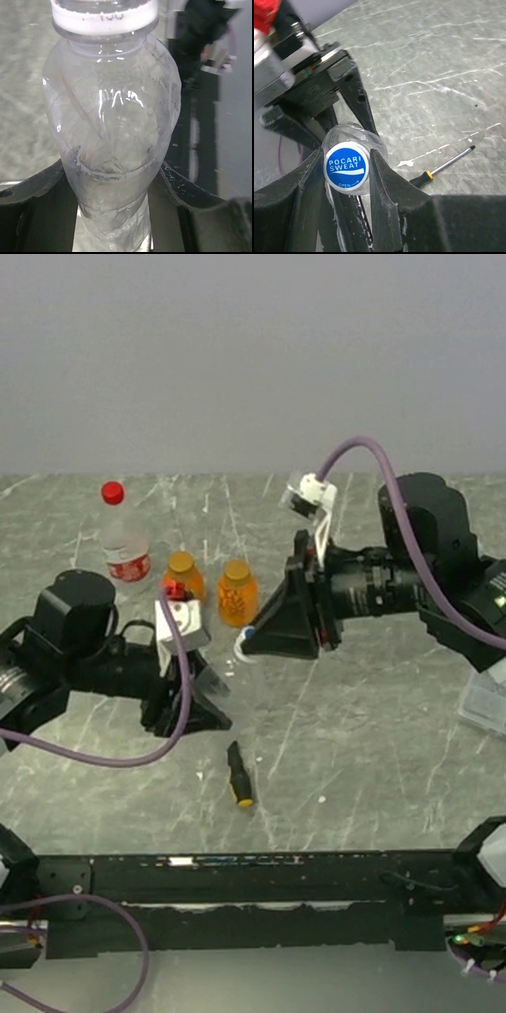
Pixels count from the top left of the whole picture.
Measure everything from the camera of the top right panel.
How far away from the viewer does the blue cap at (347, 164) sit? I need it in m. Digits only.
0.110
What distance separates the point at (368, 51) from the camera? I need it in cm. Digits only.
60.9
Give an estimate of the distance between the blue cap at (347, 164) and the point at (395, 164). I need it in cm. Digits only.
39.6
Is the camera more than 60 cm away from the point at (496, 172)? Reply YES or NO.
NO
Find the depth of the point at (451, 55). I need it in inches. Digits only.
20.8
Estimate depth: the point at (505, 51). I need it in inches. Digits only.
19.4
